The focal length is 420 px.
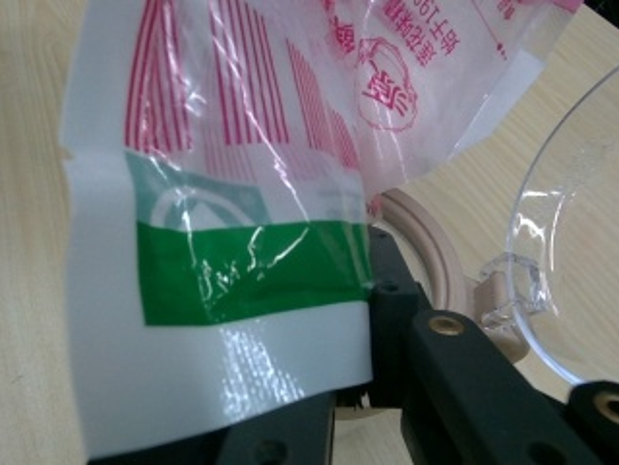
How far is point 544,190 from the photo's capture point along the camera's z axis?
119mm

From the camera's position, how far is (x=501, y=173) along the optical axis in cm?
29.5

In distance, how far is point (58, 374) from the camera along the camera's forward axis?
0.18 m

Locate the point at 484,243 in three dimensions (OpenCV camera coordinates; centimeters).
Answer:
(10.8, 0.7, 25.8)

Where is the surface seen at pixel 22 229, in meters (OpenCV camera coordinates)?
(-0.150, -0.002, 0.219)

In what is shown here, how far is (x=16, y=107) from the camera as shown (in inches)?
10.39

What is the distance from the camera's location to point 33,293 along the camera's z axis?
7.97 inches

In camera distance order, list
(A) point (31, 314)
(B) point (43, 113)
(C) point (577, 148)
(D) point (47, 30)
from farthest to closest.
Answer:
(D) point (47, 30), (B) point (43, 113), (A) point (31, 314), (C) point (577, 148)

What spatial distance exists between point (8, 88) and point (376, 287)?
0.30m

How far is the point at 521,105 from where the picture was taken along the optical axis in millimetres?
341

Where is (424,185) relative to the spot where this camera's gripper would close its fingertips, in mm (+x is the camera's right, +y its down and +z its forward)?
(66, -38, 165)

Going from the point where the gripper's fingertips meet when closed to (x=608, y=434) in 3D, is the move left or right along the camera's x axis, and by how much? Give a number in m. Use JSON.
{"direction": "right", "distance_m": 0.031}

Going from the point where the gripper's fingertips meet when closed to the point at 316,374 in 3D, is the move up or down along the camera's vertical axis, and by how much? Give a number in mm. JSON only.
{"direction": "down", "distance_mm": 17}

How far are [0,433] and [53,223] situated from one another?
0.335ft

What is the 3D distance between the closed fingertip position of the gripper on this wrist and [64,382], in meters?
0.15

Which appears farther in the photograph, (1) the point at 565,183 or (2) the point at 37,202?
(2) the point at 37,202

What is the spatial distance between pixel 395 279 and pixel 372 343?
0.01m

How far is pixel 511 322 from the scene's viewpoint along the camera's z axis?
0.12 meters

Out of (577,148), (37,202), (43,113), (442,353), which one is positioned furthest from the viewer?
(43,113)

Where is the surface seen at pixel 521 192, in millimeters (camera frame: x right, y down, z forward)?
(61, -12, 121)

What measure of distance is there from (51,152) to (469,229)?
0.26m

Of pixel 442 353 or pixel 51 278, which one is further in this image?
pixel 51 278

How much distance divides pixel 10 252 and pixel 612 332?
326 millimetres

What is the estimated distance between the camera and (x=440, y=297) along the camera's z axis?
0.378 ft

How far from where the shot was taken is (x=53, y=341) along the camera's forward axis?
19.1 cm

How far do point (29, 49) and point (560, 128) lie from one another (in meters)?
0.34

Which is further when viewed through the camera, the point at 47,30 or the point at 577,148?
the point at 47,30
